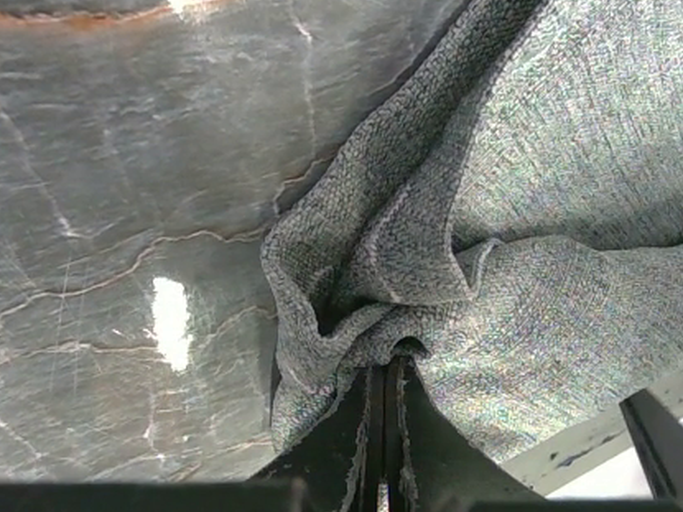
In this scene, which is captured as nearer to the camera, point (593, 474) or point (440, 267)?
point (440, 267)

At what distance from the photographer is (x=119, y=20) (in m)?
0.080

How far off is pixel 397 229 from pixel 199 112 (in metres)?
0.044

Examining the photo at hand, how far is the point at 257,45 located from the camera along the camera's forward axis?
9.1 cm

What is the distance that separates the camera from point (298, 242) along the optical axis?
11.9 centimetres

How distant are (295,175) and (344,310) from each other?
0.036 meters

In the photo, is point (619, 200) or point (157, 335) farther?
point (619, 200)

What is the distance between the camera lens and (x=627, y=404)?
216 millimetres

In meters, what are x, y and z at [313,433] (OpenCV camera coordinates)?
(-0.004, 0.027, 0.096)

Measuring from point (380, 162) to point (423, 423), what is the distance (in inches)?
1.84

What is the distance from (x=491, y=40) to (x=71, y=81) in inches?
2.61

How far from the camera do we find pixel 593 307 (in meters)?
0.160

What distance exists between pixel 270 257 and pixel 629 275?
0.340 ft

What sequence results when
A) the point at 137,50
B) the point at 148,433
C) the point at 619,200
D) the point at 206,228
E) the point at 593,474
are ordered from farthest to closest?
the point at 593,474 → the point at 619,200 → the point at 148,433 → the point at 206,228 → the point at 137,50

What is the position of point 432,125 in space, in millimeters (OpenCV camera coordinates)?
(16, -23, 116)

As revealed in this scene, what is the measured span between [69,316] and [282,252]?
0.036 m

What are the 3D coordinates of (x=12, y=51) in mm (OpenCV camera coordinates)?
(-37, -23, 77)

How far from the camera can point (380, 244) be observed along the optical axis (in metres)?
0.124

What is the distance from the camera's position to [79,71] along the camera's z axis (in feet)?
0.268

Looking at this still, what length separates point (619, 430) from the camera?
0.378 metres

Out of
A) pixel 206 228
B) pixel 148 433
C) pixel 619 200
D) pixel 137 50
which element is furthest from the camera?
pixel 619 200

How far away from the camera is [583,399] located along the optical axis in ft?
0.555

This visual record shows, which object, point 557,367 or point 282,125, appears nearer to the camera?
point 282,125
